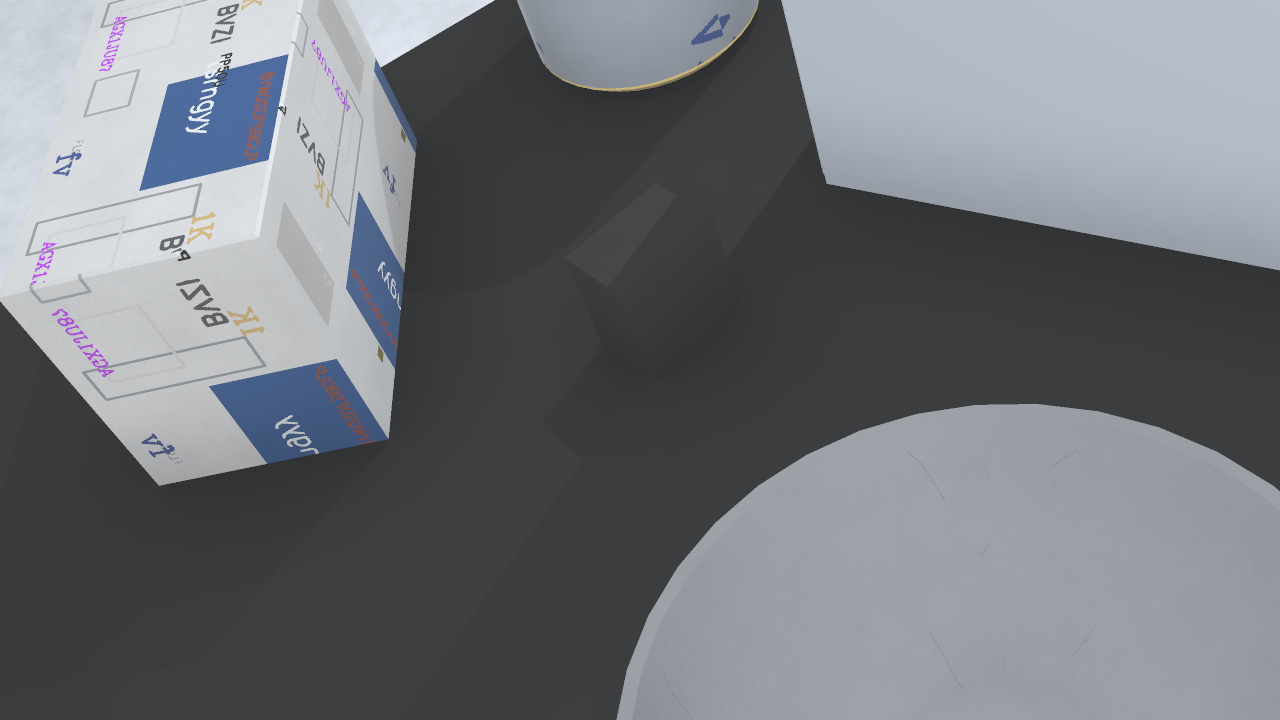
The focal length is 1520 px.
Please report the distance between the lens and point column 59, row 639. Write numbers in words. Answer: fifteen inches
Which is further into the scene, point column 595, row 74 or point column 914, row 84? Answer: point column 595, row 74
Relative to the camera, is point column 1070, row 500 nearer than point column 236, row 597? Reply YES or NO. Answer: YES
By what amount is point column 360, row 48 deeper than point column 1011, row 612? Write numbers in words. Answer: five inches
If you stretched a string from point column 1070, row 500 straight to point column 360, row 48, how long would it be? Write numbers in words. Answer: ten inches
